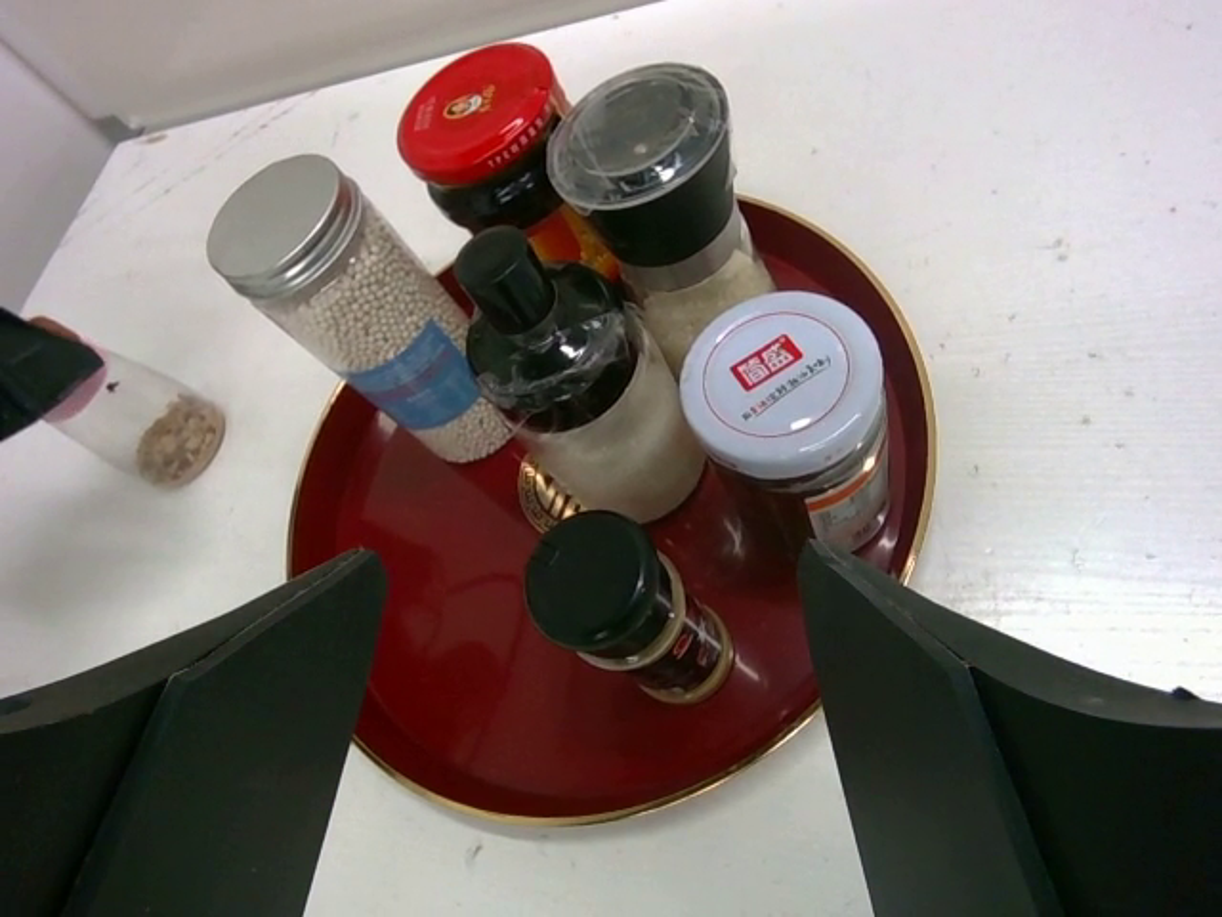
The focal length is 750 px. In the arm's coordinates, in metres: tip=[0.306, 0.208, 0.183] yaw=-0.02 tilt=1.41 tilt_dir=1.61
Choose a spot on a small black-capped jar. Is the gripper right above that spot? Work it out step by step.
Small black-capped jar: at (608, 600)
Spot straight below the gripper: (758, 717)
Offset right in the image ≈ -0.018 m
Offset up in the image ≈ 0.013 m
Image right, in the arm's axes = (cos(yaw), sin(yaw)) = (cos(-0.02), sin(-0.02)) = (1.000, -0.020)
Image up, in the arm's axes = (-sin(yaw), cos(yaw)) = (0.020, 1.000)
Move = offset right * image right + offset up * image up = -0.018 * (1.000, -0.020) + 0.013 * (0.020, 1.000) = (-0.018, 0.013) m
Target = tip + move = (0.306, 0.208) + (-0.018, 0.013) = (0.288, 0.221) m
Length of the move = sqrt((-0.018)^2 + 0.013^2) = 0.022 m
Lined up (within 0.02 m)? 0.022 >= 0.02, so no
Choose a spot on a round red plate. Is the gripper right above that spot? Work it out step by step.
Round red plate: at (482, 715)
Spot straight below the gripper: (758, 717)
Offset right in the image ≈ -0.117 m
Offset up in the image ≈ 0.011 m
Image right, in the arm's axes = (cos(yaw), sin(yaw)) = (cos(-0.02), sin(-0.02)) = (1.000, -0.020)
Image up, in the arm's axes = (-sin(yaw), cos(yaw)) = (0.020, 1.000)
Move = offset right * image right + offset up * image up = -0.117 * (1.000, -0.020) + 0.011 * (0.020, 1.000) = (-0.117, 0.013) m
Target = tip + move = (0.306, 0.208) + (-0.117, 0.013) = (0.189, 0.221) m
Length of the move = sqrt((-0.117)^2 + 0.013^2) = 0.118 m
Lined up (within 0.02 m)? 0.118 >= 0.02, so no
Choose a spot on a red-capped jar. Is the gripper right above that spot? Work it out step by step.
Red-capped jar: at (478, 128)
Spot straight below the gripper: (758, 717)
Offset right in the image ≈ -0.052 m
Offset up in the image ≈ 0.182 m
Image right, in the arm's axes = (cos(yaw), sin(yaw)) = (cos(-0.02), sin(-0.02)) = (1.000, -0.020)
Image up, in the arm's axes = (-sin(yaw), cos(yaw)) = (0.020, 1.000)
Move = offset right * image right + offset up * image up = -0.052 * (1.000, -0.020) + 0.182 * (0.020, 1.000) = (-0.048, 0.183) m
Target = tip + move = (0.306, 0.208) + (-0.048, 0.183) = (0.258, 0.391) m
Length of the move = sqrt((-0.048)^2 + 0.183^2) = 0.189 m
Lined up (within 0.02 m)? 0.189 >= 0.02, so no
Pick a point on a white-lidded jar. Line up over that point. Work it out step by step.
White-lidded jar: at (783, 392)
Spot straight below the gripper: (758, 717)
Offset right in the image ≈ 0.036 m
Offset up in the image ≈ 0.073 m
Image right, in the arm's axes = (cos(yaw), sin(yaw)) = (cos(-0.02), sin(-0.02)) = (1.000, -0.020)
Image up, in the arm's axes = (-sin(yaw), cos(yaw)) = (0.020, 1.000)
Move = offset right * image right + offset up * image up = 0.036 * (1.000, -0.020) + 0.073 * (0.020, 1.000) = (0.037, 0.072) m
Target = tip + move = (0.306, 0.208) + (0.037, 0.072) = (0.343, 0.280) m
Length of the move = sqrt(0.037^2 + 0.072^2) = 0.081 m
Already lined up (within 0.02 m)? 0.081 >= 0.02, so no
